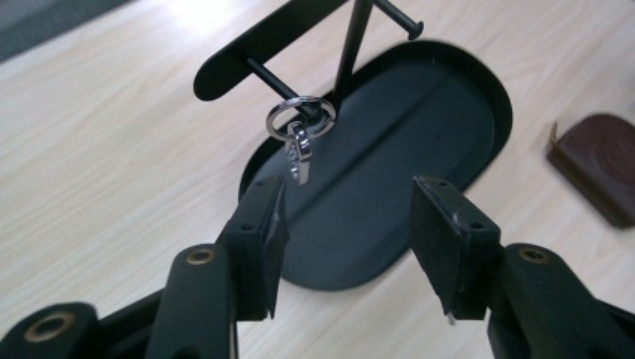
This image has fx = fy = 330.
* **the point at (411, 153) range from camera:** 32 cm.
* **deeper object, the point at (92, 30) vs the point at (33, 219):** The point at (92, 30).
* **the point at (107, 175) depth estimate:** 30 cm.
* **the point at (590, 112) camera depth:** 36 cm.
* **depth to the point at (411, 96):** 35 cm.
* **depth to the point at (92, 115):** 32 cm.
